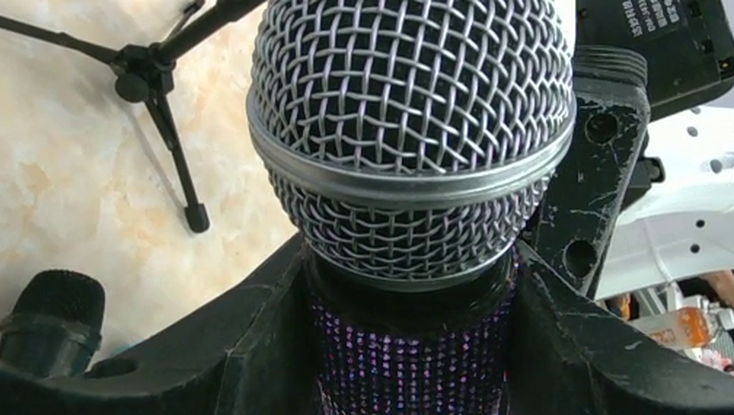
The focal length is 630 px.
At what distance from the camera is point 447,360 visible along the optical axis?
4.39 inches

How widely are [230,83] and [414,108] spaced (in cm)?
51.3

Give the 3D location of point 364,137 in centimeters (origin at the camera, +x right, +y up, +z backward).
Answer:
(0.0, 0.9, -8.0)

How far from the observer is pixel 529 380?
9.8 cm

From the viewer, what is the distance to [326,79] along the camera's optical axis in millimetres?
80

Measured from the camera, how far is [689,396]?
0.061m

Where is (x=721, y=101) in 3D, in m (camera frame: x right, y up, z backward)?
(0.414, 0.124, -0.700)

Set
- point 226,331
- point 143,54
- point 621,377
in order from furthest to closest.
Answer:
point 143,54
point 226,331
point 621,377

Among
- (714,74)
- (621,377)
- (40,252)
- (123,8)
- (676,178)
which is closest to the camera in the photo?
(621,377)

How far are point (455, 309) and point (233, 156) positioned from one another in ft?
1.499

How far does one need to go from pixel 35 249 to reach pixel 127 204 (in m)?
0.072

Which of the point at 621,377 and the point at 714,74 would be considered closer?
the point at 621,377

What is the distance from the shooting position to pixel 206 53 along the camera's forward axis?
1.816 feet

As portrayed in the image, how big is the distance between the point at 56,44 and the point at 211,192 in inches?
6.02

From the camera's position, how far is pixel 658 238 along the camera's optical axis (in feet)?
1.565

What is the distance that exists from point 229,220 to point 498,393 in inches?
16.15

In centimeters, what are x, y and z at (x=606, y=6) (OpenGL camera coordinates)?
(8.8, 7.4, -22.2)

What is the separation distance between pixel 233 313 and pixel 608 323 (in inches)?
2.20

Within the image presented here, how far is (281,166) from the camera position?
3.41 inches

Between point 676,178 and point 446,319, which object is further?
point 676,178

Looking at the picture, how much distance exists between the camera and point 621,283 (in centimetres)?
50.8

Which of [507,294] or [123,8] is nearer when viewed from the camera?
[507,294]

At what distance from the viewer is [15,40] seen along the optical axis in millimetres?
418
